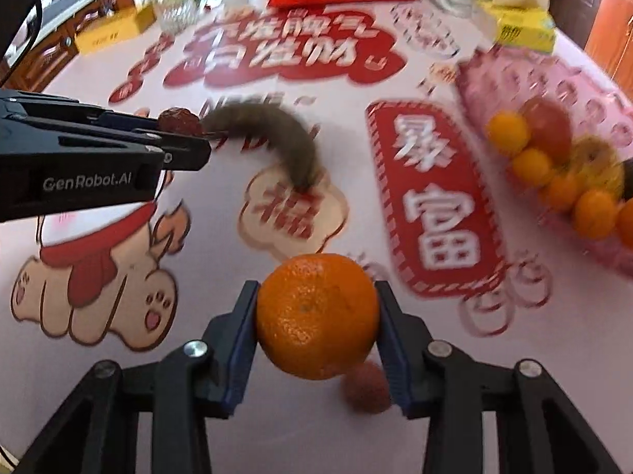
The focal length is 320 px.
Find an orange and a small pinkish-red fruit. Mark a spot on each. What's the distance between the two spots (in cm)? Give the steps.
Orange: pixel (318, 316), depth ≈ 9.1 cm
Small pinkish-red fruit: pixel (365, 388), depth ≈ 14.0 cm
Offset across the image ≈ 6.4 cm
Depth offset = 14.0 − 9.1 = 4.9 cm
Straight-line distance = √(offset across the image² + depth offset²) = √(6.4² + 4.9²) = 8.1 cm
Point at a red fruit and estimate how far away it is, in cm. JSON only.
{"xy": [179, 121], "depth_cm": 16.0}
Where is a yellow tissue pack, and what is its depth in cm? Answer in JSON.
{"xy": [521, 25], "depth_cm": 36.7}
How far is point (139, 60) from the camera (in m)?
0.43
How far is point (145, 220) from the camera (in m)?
0.24
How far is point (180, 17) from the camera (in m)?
0.48
